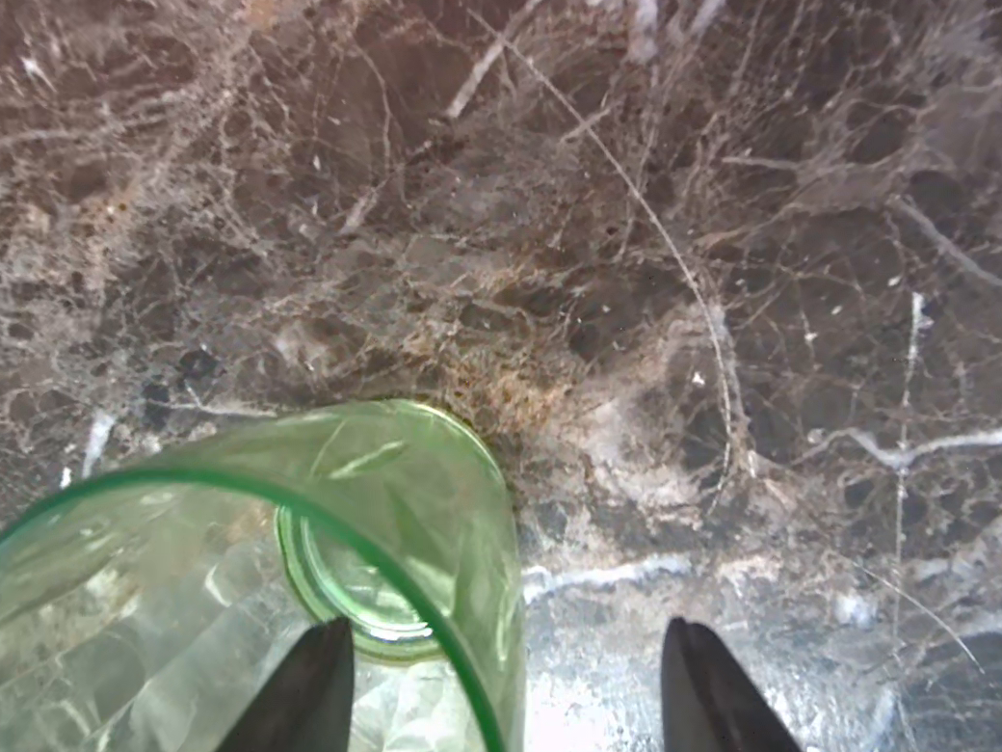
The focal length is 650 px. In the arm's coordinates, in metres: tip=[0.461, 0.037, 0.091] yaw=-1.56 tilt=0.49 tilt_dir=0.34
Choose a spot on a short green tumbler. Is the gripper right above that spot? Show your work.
Short green tumbler: pixel (82, 744)
Where the gripper would land: (493, 661)
Gap right in the picture ≈ -0.069 m
Gap up in the picture ≈ -0.020 m
Picture right, in the arm's axes = (cos(yaw), sin(yaw)) = (cos(-1.56), sin(-1.56)) = (0.011, -1.000)
Picture up, in the arm's axes = (-sin(yaw), cos(yaw)) = (1.000, 0.011)
Move = gap right × picture right + gap up × picture up = -0.069 × (0.011, -1.000) + (-0.020) × (1.000, 0.011) = (-0.021, 0.069) m
Goal = tip + move = (0.461, 0.037) + (-0.021, 0.069) = (0.440, 0.106) m
Length of the move = √((-0.021)² + 0.069²) = 0.072 m
Lined up (within 0.02 m)? 0.072 ≥ 0.02, so no
